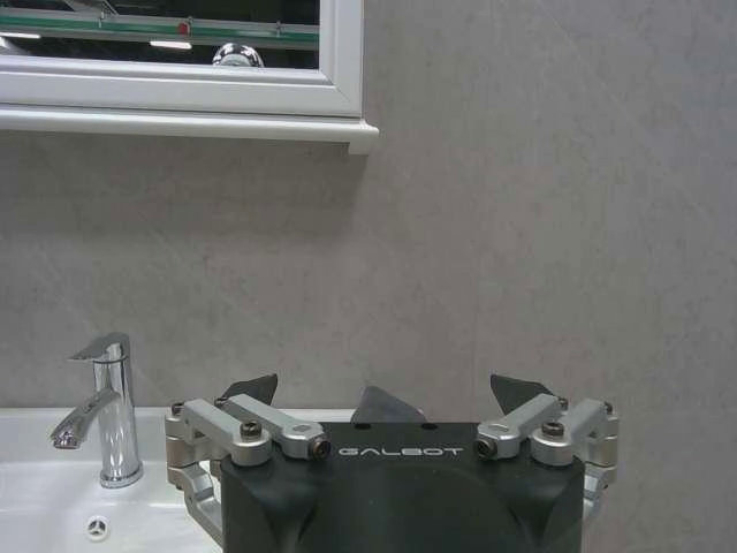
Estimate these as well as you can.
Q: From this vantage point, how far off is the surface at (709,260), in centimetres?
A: approx. 66.9 centimetres
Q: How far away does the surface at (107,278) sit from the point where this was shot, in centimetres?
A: approx. 62.1 centimetres
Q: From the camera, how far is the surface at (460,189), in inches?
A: approx. 25.0 inches
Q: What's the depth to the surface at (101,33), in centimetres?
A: approx. 51.6 centimetres
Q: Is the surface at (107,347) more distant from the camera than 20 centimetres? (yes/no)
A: yes
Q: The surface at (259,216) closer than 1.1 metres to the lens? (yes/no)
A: yes
